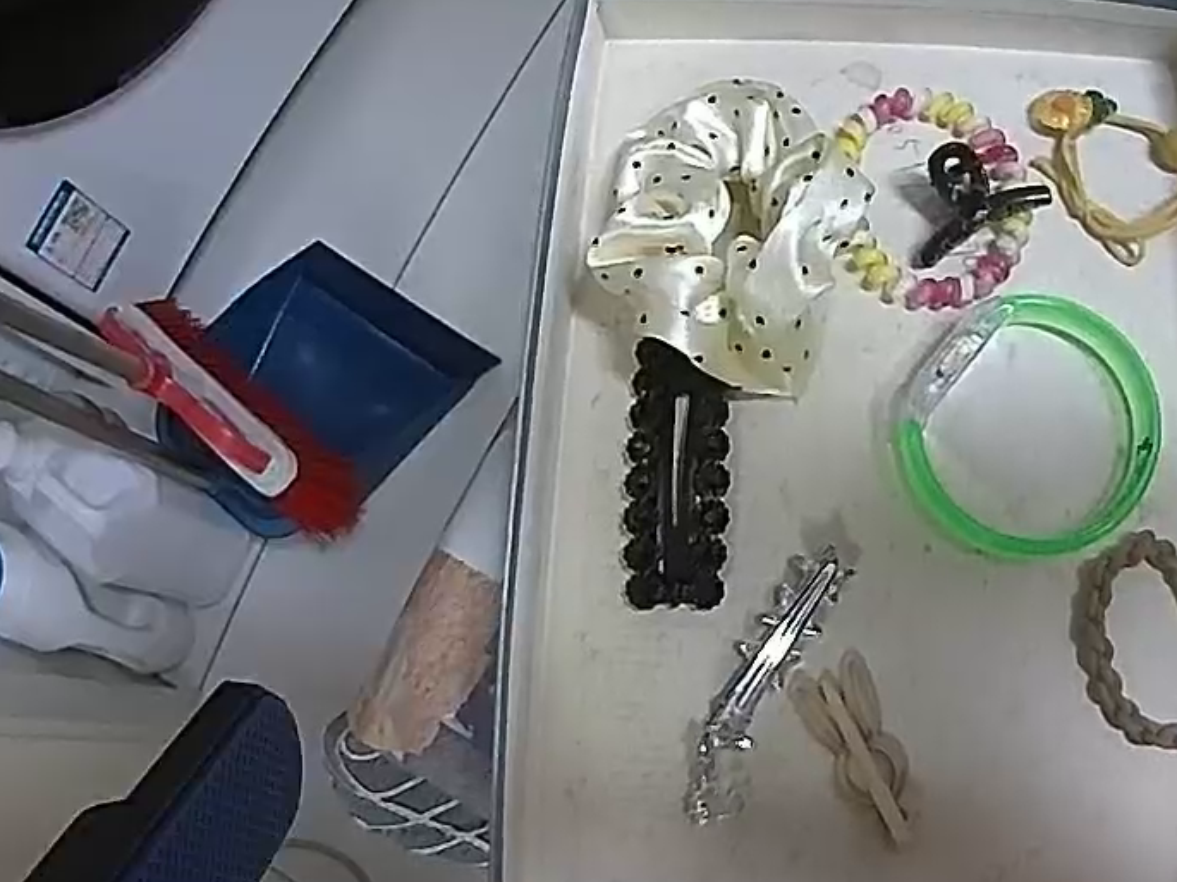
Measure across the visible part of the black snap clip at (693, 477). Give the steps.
Real size ≈ 2.9 cm
Opposite edges: (626, 474), (731, 479)
Size in the image = √((731 − 626)² + (479 − 474)²) = 105 px
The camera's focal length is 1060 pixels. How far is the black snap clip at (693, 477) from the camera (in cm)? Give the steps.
Depth = focal length × real size / size in the image = 1060 × 2.9 / 105 = 29.3 cm
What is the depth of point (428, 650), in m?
0.30
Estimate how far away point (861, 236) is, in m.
0.31
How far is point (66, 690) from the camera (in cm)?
66.9
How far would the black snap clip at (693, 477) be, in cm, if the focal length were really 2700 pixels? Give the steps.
Depth = focal length × real size / size in the image = 2700 × 2.9 / 105 = 74.6 cm
